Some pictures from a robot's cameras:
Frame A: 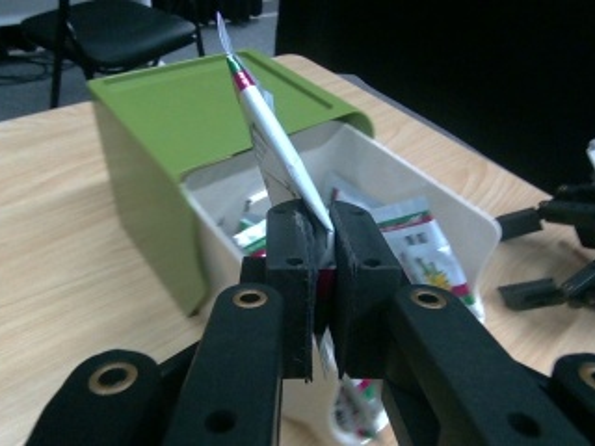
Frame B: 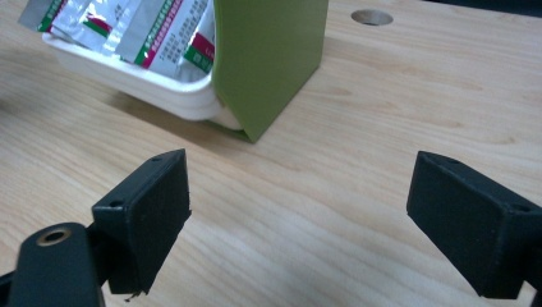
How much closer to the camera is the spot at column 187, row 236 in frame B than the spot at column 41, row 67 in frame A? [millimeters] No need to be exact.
1515 mm
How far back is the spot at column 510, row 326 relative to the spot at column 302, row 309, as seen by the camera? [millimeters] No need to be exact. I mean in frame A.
240 mm
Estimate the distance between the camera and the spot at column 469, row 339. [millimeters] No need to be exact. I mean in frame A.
63 mm
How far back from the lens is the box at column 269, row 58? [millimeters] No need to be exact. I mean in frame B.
163 mm
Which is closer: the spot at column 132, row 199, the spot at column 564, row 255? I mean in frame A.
the spot at column 132, row 199
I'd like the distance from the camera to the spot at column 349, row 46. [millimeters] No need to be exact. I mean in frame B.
282 mm
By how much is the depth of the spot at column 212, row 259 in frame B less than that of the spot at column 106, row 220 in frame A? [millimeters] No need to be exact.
206 mm
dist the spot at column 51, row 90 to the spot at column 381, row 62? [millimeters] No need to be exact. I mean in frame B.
297 mm
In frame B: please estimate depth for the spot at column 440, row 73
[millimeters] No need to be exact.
247 mm
